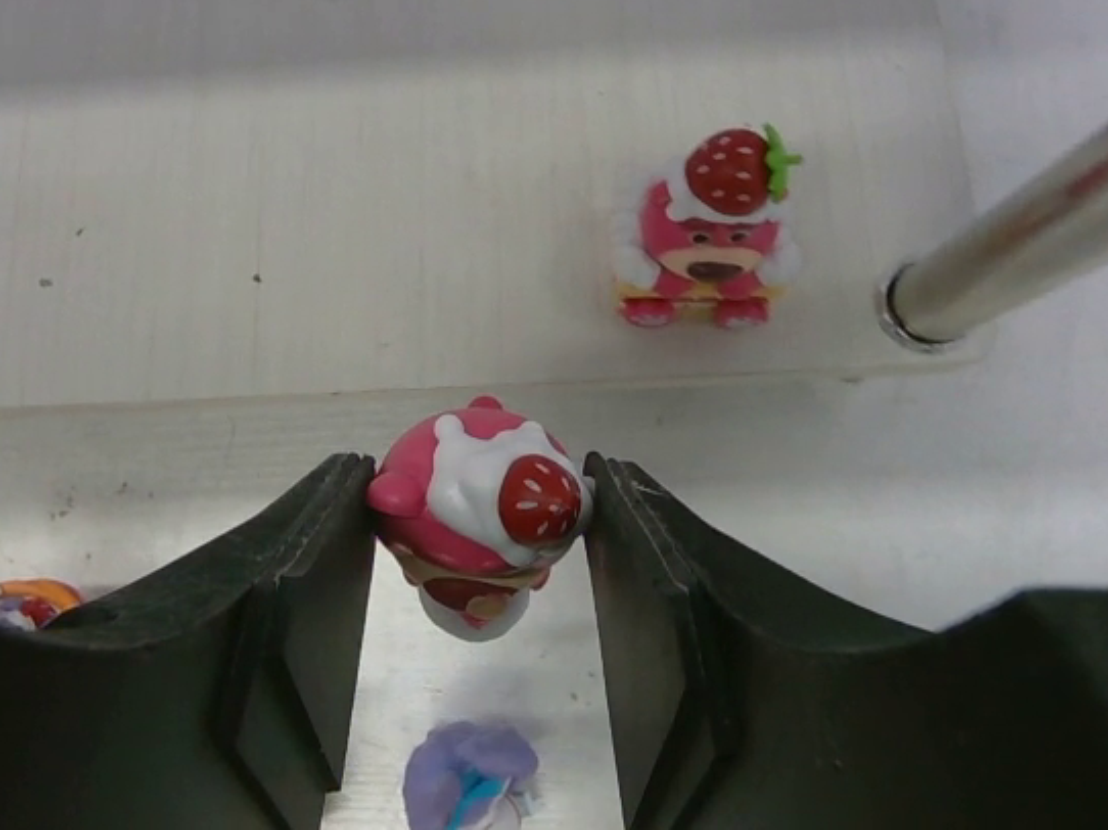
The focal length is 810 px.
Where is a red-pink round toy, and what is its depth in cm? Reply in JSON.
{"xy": [481, 501], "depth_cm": 12.1}
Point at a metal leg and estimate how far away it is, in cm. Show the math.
Position in the image: (1072, 221)
Edge pixels: (1004, 201), (1062, 283)
Span in the image = √((1062 − 1004)² + (283 − 201)²) = 100 px
Real span ≈ 2.2 cm
Depth = focal length × real span ÷ span in the image = 810 × 2.2 ÷ 100 = 17.8 cm
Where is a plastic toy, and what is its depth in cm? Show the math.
Position in the image: (704, 236)
Edge pixels: (614, 225), (788, 225)
Span in the image = 788 − 614 = 174 px
Real span ≈ 4.6 cm
Depth = focal length × real span ÷ span in the image = 810 × 4.6 ÷ 174 = 21.4 cm
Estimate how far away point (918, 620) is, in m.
0.284
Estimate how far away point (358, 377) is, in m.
0.254
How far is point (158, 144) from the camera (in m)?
0.279
